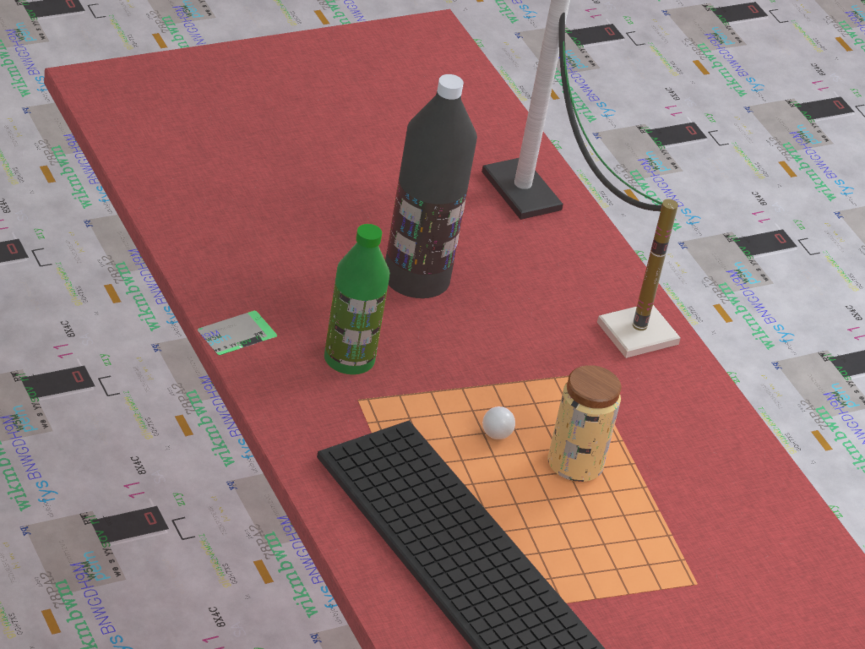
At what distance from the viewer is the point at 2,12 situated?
15.961 ft

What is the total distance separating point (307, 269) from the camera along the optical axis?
339.7 cm

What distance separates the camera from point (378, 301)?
125.49 inches

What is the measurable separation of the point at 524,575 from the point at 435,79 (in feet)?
3.24

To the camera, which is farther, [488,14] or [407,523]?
[488,14]

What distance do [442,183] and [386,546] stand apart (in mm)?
490

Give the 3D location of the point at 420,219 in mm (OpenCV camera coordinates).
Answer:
(-15, -132, 3302)

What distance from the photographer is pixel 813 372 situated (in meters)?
4.41

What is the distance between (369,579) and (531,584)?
18.5 cm

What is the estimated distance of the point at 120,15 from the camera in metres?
4.91

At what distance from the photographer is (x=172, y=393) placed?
4.15 m

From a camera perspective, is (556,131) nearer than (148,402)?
No

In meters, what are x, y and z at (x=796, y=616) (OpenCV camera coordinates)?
(0.421, 0.337, 3.045)

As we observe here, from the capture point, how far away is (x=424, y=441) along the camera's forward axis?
3.16m

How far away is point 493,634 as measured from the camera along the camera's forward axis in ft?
9.62

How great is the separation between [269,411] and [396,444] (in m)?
0.16

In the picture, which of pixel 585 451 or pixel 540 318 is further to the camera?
pixel 540 318
